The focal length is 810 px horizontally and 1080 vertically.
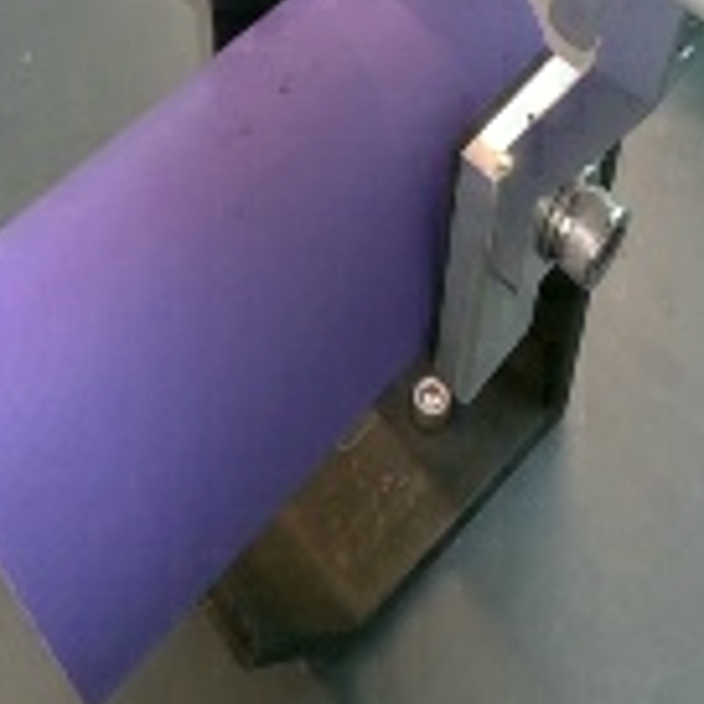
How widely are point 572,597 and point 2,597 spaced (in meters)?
0.14

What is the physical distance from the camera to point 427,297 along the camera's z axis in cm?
13.6

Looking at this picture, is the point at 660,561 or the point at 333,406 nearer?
the point at 333,406

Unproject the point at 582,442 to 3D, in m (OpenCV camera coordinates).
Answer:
(0.062, 0.019, 0.221)

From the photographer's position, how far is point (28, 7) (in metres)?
0.34

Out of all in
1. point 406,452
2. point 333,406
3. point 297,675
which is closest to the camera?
point 333,406

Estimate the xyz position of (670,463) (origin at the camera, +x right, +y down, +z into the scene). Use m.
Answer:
(0.084, 0.022, 0.216)

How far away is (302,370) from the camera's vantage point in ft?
0.40

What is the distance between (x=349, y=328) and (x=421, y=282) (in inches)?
0.61

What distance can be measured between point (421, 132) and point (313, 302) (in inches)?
1.08

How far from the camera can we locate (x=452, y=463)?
211 mm

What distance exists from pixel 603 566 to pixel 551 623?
1.8 centimetres

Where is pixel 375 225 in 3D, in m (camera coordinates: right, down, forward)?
(0.004, -0.014, 0.124)

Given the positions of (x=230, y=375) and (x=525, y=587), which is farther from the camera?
(x=525, y=587)

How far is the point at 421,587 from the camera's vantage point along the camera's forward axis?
0.663ft

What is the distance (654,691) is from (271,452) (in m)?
0.12

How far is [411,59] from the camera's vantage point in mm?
128

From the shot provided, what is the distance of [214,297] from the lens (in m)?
0.11

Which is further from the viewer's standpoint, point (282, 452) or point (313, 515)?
point (313, 515)

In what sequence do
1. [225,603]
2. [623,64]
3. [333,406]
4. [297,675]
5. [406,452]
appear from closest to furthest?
[623,64]
[333,406]
[225,603]
[297,675]
[406,452]

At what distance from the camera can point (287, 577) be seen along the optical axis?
0.630ft

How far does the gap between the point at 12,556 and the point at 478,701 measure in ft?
0.40

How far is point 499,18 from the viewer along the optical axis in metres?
0.14
